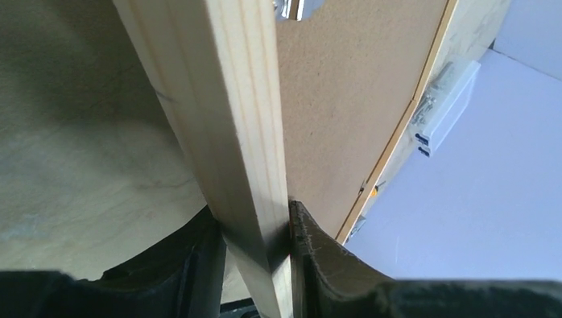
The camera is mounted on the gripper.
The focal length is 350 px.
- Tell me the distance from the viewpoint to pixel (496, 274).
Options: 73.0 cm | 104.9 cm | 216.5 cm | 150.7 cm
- 73.0 cm
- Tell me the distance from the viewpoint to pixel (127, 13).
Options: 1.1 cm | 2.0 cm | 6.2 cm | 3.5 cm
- 6.2 cm
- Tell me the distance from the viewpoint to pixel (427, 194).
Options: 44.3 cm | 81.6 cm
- 81.6 cm
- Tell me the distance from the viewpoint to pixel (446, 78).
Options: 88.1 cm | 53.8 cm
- 53.8 cm
